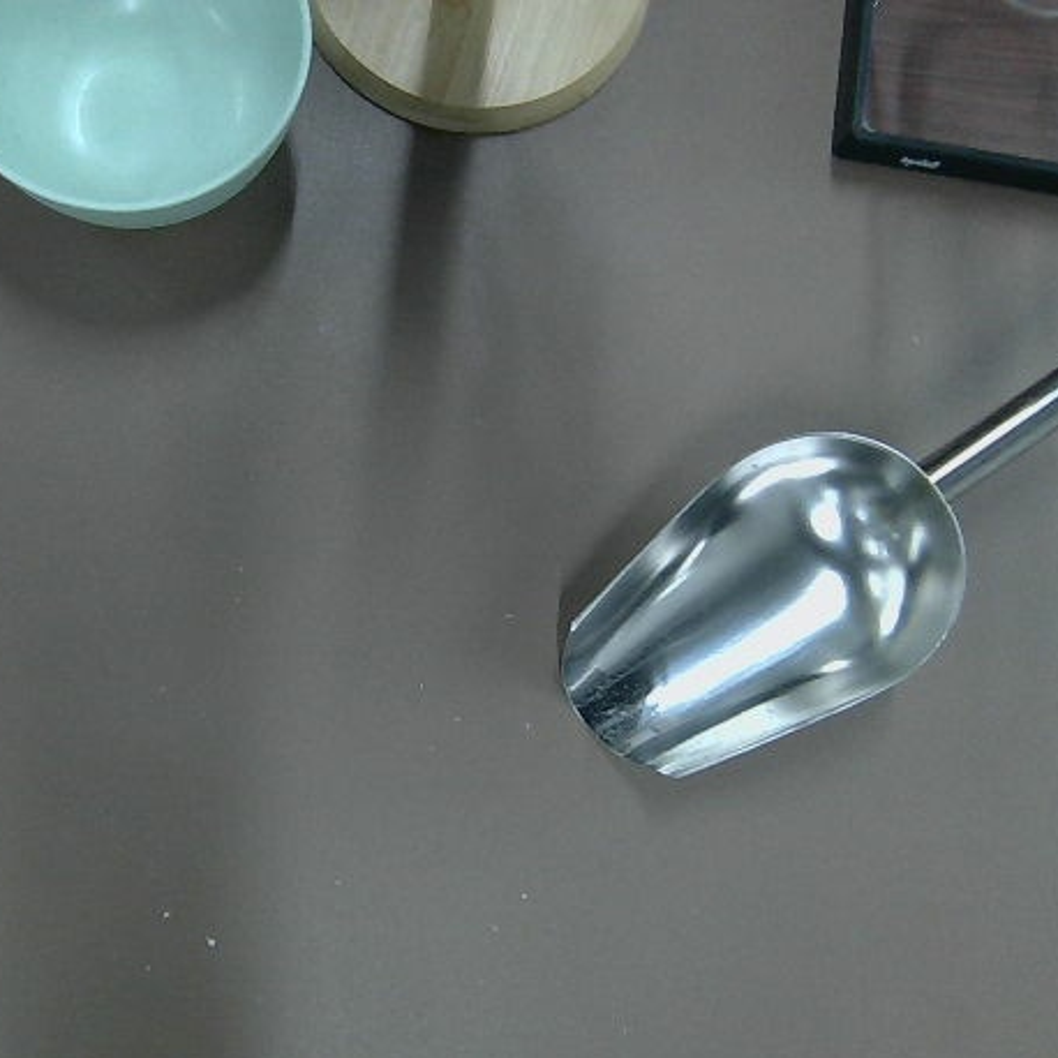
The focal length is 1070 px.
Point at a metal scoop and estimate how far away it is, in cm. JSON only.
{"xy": [800, 587], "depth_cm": 39.9}
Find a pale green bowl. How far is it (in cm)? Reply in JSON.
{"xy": [132, 114], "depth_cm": 42.2}
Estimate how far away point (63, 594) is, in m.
0.409
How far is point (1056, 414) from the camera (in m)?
0.381
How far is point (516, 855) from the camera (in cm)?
40.5
